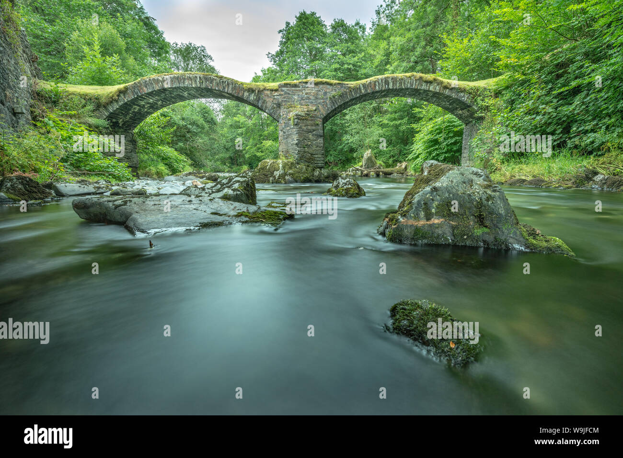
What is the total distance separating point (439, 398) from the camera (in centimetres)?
92

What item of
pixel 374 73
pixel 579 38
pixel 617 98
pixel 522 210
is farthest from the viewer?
pixel 374 73

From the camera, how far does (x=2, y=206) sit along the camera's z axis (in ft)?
16.5

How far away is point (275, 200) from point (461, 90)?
10.3 meters

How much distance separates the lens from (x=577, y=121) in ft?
24.9

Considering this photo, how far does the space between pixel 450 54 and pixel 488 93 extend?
5.24 m

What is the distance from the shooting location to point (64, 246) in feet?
9.19

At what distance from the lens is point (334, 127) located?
24750 mm

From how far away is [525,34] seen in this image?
8578mm

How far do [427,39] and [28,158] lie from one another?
23.3 metres

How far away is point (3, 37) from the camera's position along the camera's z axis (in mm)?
7262

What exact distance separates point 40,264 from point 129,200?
168 centimetres

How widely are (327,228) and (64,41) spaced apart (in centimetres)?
2526

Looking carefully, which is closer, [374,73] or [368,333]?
[368,333]

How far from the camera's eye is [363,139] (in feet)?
72.0

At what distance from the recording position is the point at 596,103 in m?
6.82

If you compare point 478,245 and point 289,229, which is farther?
point 289,229

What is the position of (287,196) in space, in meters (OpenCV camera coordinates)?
(-0.66, -0.90, 7.49)

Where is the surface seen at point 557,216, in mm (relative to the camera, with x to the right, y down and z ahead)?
(3778, -195, 4125)

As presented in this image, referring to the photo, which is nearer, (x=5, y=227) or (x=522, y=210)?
(x=5, y=227)

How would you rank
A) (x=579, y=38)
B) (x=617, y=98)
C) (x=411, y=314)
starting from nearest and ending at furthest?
(x=411, y=314), (x=617, y=98), (x=579, y=38)

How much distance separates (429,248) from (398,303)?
124cm

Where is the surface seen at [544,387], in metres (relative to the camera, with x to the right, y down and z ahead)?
(0.82, 0.56, 0.95)
